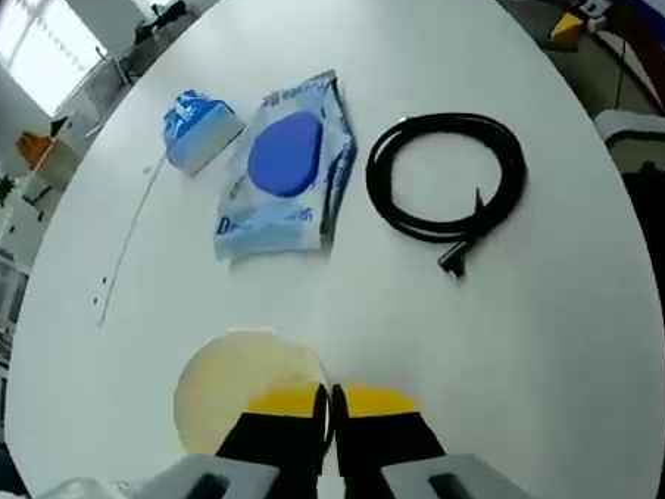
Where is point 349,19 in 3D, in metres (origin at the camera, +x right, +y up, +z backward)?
(0.030, 0.424, -0.461)

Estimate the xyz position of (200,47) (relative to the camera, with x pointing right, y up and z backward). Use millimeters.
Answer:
(-427, 641, -776)

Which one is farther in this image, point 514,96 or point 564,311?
point 514,96

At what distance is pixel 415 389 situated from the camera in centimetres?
17.7

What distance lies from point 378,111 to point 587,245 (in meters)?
0.24

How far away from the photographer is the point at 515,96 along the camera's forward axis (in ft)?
0.82

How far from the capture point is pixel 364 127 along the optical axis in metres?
0.30

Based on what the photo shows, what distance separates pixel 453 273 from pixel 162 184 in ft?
1.34

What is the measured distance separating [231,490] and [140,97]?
3.543ft

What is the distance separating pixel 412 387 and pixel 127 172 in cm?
59.7

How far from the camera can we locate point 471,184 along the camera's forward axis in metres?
0.23

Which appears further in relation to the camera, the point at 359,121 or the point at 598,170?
the point at 359,121

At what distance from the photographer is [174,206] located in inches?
14.32

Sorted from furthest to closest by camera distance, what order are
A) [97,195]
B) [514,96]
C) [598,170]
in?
[97,195] → [514,96] → [598,170]

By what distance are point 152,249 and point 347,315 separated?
10.70 inches

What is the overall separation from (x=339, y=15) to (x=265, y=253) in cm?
52.4

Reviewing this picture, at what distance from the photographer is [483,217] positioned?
0.650 feet

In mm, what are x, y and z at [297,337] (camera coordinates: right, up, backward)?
(-26, -66, -223)

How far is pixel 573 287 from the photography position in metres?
0.16

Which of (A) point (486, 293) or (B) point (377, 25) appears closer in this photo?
(A) point (486, 293)

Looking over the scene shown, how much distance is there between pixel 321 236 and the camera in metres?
0.24

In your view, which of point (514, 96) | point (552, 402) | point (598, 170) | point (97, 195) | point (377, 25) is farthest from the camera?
point (97, 195)

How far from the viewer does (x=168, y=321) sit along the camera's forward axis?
0.916ft
